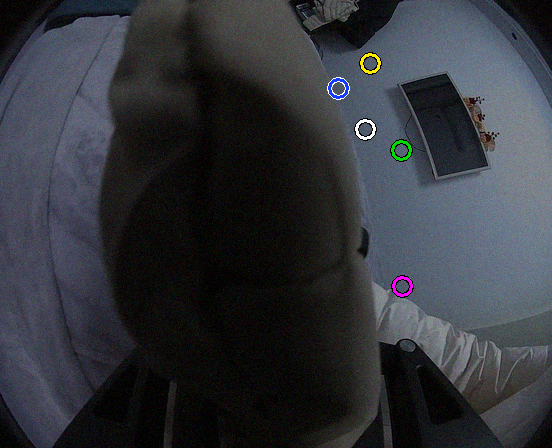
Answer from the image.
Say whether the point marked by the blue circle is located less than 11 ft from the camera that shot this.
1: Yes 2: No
1
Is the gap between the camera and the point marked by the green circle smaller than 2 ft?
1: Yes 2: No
2
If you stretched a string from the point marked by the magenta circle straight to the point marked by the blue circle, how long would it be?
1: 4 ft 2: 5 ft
2
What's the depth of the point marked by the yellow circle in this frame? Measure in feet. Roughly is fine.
4 ft
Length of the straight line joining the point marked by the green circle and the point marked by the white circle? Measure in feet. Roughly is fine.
1 ft
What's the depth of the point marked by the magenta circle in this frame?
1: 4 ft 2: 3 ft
1
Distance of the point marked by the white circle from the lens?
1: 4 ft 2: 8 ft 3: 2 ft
1
